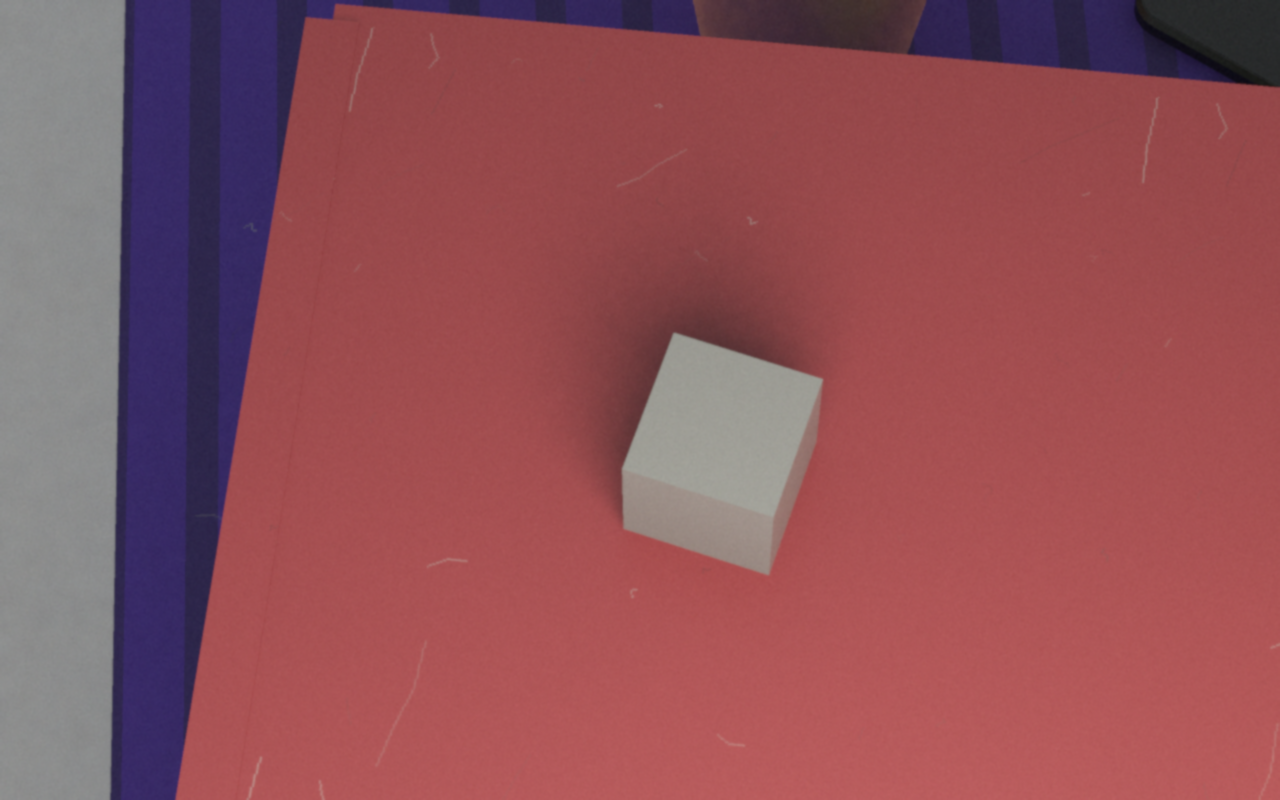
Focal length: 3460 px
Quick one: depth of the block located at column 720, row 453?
Approx. 0.545m.
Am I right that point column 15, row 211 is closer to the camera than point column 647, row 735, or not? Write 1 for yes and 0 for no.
0
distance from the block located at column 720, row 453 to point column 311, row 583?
Approx. 0.072m.
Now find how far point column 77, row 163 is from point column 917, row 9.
Approx. 1.086m.
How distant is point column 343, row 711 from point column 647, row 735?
Approx. 0.049m.
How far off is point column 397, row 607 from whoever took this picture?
Approx. 0.561m.
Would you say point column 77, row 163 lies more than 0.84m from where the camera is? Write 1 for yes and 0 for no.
1
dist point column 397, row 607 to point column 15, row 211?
Approx. 1.448m.
